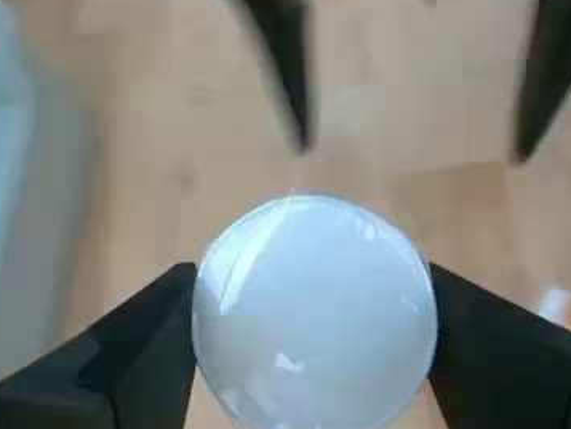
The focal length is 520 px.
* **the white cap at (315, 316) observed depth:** 9.4 cm.
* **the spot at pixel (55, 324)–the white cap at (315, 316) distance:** 19.9 cm.
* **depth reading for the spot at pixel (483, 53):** 24.4 cm.
